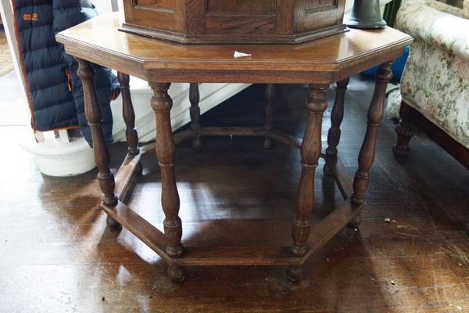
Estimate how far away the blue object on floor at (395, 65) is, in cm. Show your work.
Edge pixels: (361, 74), (409, 47)
Real size: about 33.3 cm
Apparent size = sqrt((409 - 361)^2 + (74 - 47)^2) = 55 px
Focal length: about 390 px
Distance = focal length * real size / apparent size = 390 * 33.3 / 55 = 236.1 cm
